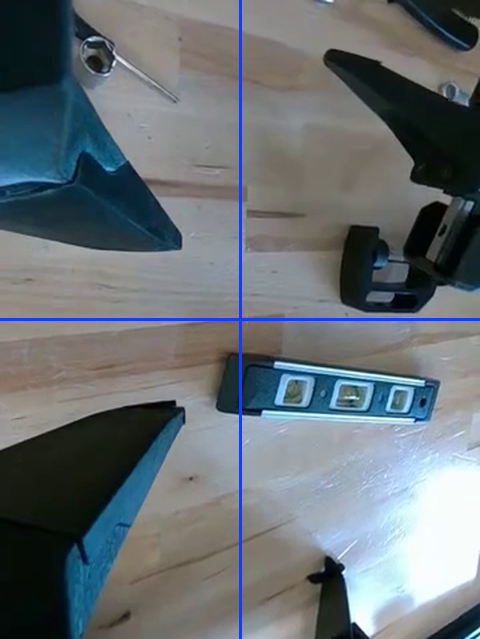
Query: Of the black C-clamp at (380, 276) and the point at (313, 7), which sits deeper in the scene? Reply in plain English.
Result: Looking at the black C-clamp at (380, 276) and the point at (313, 7), the one further back is the black C-clamp at (380, 276).
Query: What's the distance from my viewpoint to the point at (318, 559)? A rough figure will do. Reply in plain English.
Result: Seen from the camera, the point at (318, 559) lies at a depth of 15 in.
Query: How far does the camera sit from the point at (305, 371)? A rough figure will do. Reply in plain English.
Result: The picture puts the point at (305, 371) at a depth of 12 in.
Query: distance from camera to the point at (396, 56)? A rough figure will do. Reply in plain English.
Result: The distance between the camera and the point at (396, 56) comes out to 12 in.
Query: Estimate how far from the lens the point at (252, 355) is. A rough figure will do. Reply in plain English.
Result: From where the picture was taken, the point at (252, 355) is about 12 in away.
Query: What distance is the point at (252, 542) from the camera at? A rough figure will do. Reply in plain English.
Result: The distance from the camera to the point at (252, 542) is 14 in.
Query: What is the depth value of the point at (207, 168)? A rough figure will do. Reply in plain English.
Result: The z-distance from the camera to the point at (207, 168) is 10 in.
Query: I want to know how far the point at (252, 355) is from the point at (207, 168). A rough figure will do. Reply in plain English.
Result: The vector from the point at (252, 355) to the point at (207, 168) has a length of 5 in.
